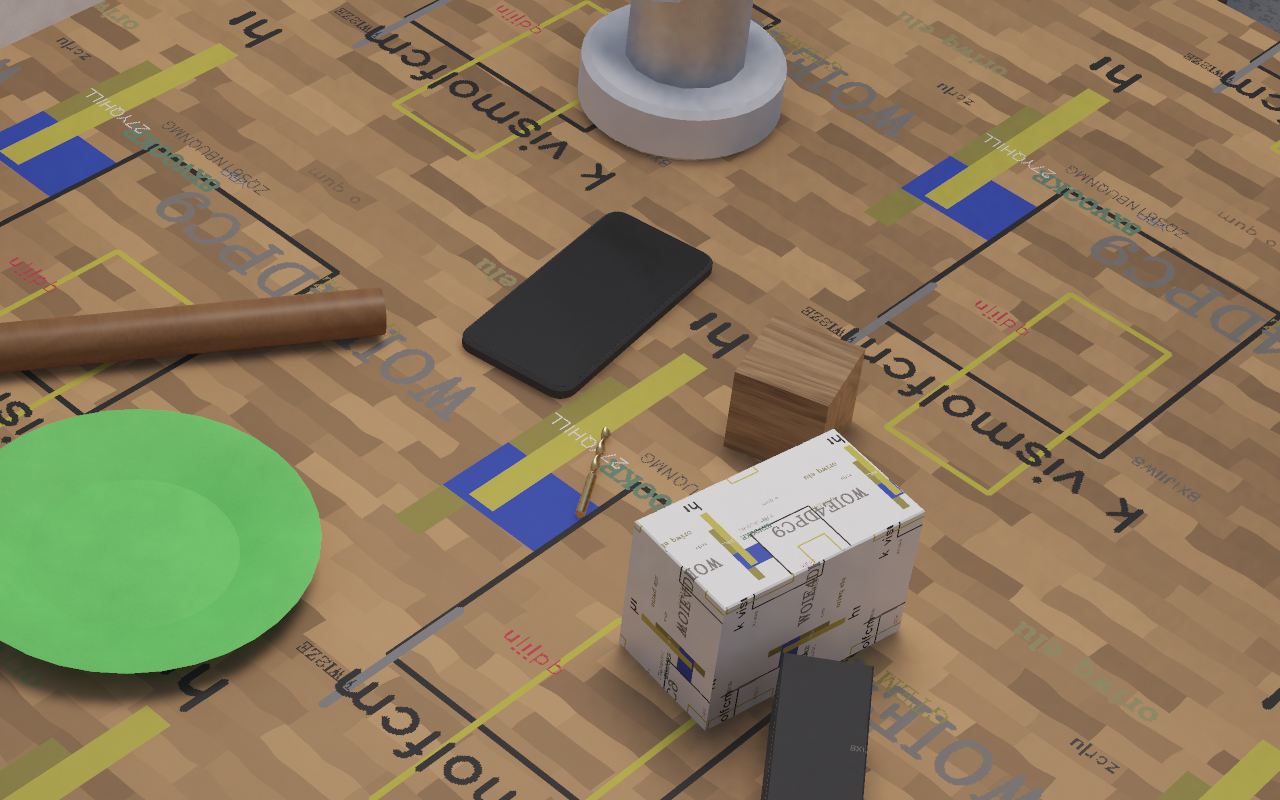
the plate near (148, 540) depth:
1.4 m.
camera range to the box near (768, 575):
1.3 m.
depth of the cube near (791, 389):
1.4 m.
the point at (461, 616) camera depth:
1.4 m.
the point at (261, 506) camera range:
1.4 m.
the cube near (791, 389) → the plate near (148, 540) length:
0.3 m.
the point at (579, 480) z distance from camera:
1.4 m.
